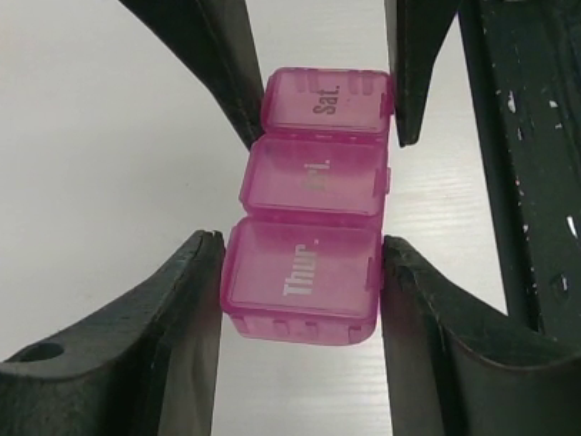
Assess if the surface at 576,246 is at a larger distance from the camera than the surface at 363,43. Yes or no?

no

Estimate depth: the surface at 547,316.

0.333 m

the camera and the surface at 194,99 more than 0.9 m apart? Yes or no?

no

